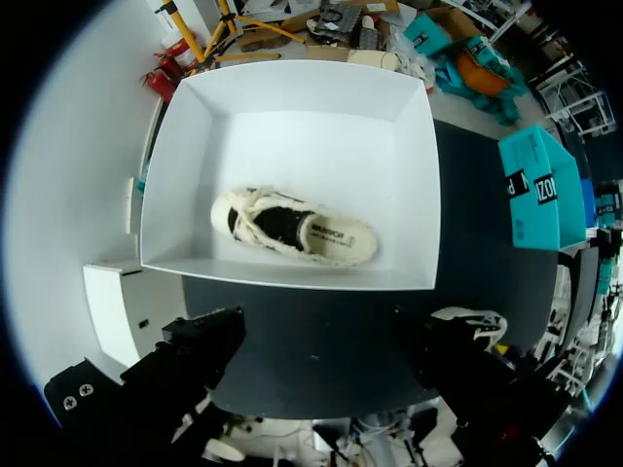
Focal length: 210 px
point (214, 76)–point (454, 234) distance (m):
0.517
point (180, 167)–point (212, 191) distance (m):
0.081
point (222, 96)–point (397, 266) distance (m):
0.432
